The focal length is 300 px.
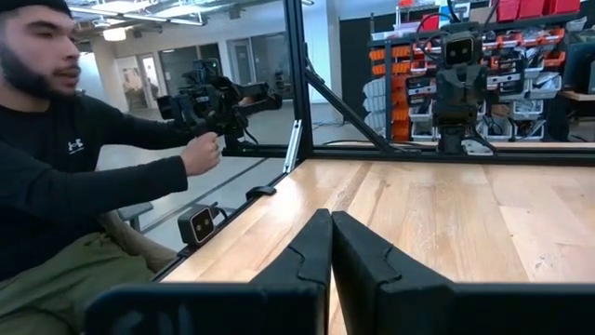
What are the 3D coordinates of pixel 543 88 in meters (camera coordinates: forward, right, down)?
(1.781, 1.462, -0.484)

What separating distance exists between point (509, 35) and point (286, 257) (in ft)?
7.75

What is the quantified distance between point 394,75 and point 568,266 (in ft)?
7.75

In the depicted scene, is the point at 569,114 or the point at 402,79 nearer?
the point at 569,114

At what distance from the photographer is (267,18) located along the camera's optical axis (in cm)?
409.4

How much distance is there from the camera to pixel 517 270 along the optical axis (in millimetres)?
340

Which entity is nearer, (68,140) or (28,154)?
(28,154)

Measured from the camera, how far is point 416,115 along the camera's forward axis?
227.1 centimetres

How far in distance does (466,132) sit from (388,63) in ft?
6.51

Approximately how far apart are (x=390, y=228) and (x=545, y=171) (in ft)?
1.26

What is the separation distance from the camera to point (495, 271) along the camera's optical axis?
0.34 meters

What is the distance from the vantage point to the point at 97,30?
420.1 centimetres

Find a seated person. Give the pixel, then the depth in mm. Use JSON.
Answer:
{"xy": [84, 159], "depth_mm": 659}

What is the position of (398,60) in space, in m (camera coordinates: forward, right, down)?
(2.450, 0.817, -0.889)

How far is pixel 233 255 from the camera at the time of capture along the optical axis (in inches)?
16.65

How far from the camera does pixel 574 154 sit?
24.08 inches

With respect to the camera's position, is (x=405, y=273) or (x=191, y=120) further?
(x=191, y=120)

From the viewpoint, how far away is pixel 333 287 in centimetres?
34.2
